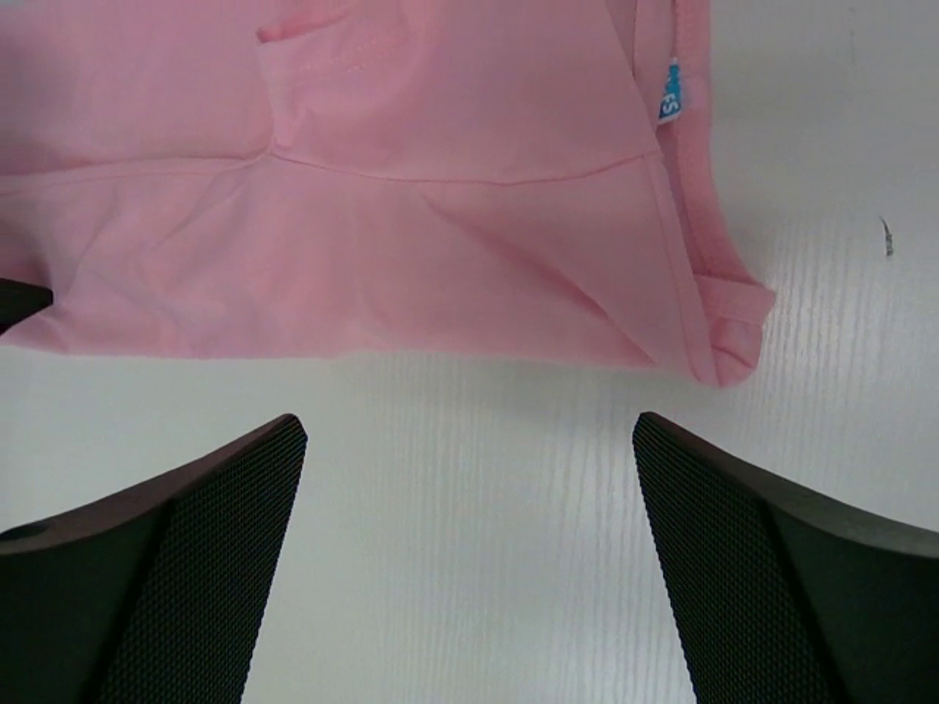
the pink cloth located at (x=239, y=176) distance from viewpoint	0.287m
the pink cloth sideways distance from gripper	0.116m left
